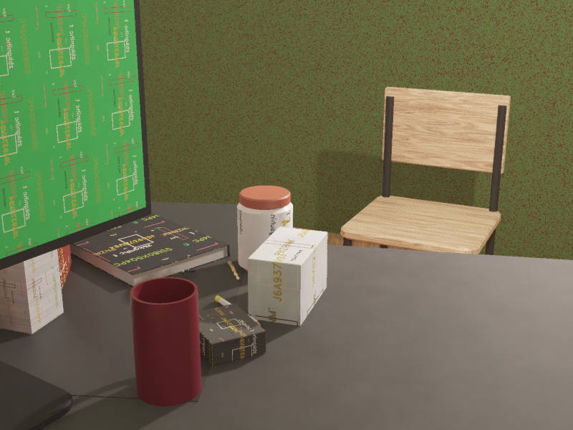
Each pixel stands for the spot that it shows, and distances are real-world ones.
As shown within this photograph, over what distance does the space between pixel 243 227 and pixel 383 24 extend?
2484mm

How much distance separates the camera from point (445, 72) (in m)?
3.33

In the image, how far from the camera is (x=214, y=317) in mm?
920

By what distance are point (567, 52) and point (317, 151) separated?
1186 mm

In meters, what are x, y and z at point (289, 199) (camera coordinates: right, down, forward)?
(0.004, -0.022, 1.099)

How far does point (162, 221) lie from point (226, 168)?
268.7cm

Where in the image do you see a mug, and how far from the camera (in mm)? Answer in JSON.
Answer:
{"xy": [166, 340], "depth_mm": 768}

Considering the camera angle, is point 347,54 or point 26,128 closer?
point 26,128

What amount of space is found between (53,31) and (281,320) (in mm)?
429

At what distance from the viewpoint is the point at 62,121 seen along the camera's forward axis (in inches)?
31.70

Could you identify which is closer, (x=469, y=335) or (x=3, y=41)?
(x=3, y=41)

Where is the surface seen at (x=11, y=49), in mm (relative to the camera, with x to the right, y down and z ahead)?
(-260, -156, 739)

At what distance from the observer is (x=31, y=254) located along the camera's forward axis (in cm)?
80.4

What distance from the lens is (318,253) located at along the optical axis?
1.01 m

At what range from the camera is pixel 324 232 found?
1.04 m

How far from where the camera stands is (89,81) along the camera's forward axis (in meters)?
0.82

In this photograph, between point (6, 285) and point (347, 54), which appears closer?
point (6, 285)

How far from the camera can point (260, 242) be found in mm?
1091
